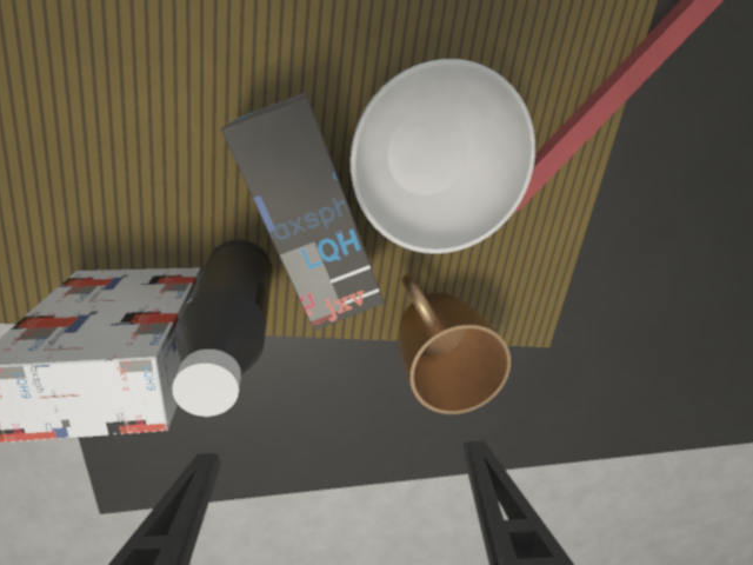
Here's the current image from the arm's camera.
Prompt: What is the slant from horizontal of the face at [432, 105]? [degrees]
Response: 29

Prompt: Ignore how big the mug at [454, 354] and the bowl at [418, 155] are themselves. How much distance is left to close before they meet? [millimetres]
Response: 23

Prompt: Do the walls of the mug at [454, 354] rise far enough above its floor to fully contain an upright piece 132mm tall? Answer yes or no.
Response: no

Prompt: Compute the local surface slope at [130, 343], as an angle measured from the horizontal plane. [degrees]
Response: 90

